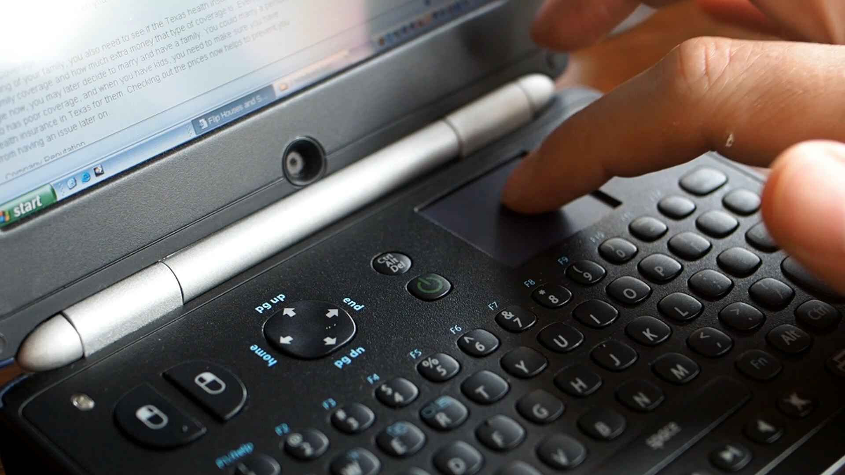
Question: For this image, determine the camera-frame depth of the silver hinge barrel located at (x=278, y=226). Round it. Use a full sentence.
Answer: In camera coordinates, the silver hinge barrel located at (x=278, y=226) has a depth of 29 centimeters.

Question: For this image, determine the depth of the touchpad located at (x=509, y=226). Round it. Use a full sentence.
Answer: In camera coordinates, the touchpad located at (x=509, y=226) has a depth of 30 centimeters.

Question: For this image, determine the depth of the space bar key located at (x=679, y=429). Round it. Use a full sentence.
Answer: In camera coordinates, the space bar key located at (x=679, y=429) has a depth of 24 centimeters.

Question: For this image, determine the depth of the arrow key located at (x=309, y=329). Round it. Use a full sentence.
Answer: In camera coordinates, the arrow key located at (x=309, y=329) has a depth of 27 centimeters.

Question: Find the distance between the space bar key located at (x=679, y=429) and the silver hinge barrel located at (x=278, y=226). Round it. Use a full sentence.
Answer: A string stretched from the space bar key located at (x=679, y=429) to the silver hinge barrel located at (x=278, y=226) would measure 9 centimeters.

